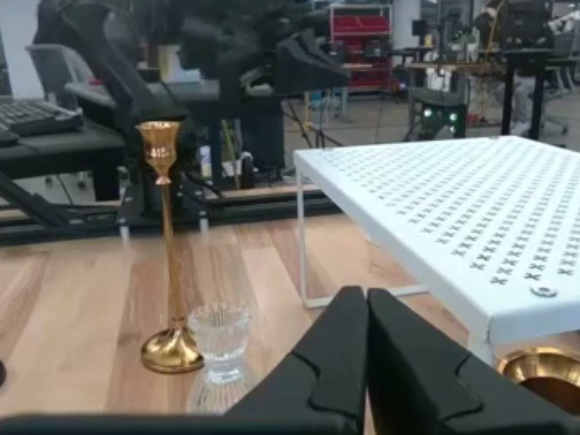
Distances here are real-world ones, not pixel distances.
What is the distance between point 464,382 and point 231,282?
519mm

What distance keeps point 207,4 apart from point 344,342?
0.561 metres

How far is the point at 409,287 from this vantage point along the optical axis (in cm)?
53.7

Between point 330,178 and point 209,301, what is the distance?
0.219 metres

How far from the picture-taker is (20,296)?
21.97 inches

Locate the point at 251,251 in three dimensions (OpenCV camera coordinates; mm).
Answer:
(-47, 42, 652)

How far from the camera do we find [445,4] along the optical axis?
14.287 feet

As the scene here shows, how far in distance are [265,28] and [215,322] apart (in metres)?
0.348

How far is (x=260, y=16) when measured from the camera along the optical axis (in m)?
0.547

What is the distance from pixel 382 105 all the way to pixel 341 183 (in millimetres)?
4322

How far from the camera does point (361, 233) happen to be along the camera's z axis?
69.7 centimetres

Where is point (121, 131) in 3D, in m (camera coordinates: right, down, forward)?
(-0.345, -0.177, 1.106)

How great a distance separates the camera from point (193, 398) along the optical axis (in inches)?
15.11

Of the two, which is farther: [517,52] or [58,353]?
[517,52]

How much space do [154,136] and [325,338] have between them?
0.333m

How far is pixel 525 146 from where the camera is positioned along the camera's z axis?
0.457 metres

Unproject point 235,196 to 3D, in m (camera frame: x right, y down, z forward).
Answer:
(-0.082, -0.032, 0.808)

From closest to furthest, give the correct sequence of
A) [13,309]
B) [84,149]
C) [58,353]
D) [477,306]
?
[477,306] < [58,353] < [13,309] < [84,149]

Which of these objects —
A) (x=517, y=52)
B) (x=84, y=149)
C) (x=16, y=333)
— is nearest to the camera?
(x=16, y=333)

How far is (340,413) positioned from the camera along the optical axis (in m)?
0.057

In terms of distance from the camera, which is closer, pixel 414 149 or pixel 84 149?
pixel 414 149

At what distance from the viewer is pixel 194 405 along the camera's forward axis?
378 mm

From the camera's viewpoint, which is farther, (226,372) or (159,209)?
(159,209)
